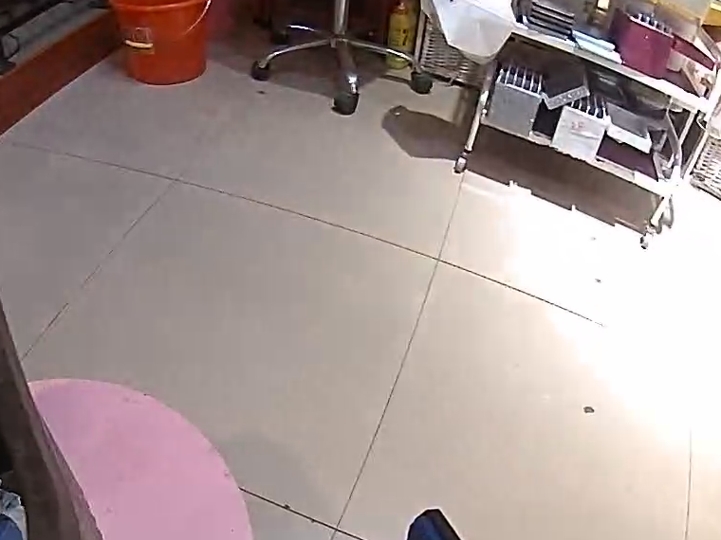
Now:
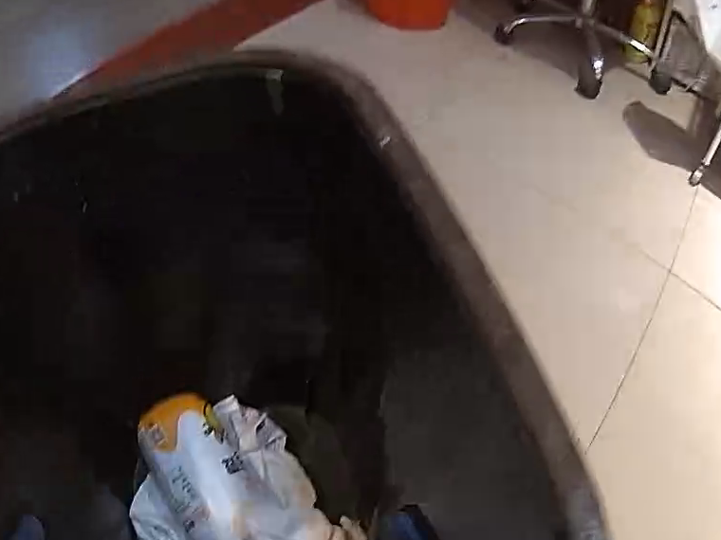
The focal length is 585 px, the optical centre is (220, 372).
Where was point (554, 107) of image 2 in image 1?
[313, 130]
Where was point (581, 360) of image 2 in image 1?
[354, 362]
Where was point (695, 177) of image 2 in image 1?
[460, 164]
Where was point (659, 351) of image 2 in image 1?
[436, 336]
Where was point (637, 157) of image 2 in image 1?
[398, 159]
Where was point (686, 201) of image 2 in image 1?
[452, 189]
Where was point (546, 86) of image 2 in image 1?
[305, 111]
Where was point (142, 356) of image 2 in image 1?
out of view
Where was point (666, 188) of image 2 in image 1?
[430, 181]
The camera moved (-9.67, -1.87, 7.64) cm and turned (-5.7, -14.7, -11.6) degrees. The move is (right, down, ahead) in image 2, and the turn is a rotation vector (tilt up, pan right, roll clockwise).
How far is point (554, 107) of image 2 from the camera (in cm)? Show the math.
In image 1: (313, 130)
Lens distortion: too large to triangulate
Depth by eye ≈ 109.2 cm
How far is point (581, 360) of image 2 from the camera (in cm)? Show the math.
In image 1: (354, 362)
Lens distortion: too large to triangulate
Depth by eye ≈ 77.4 cm
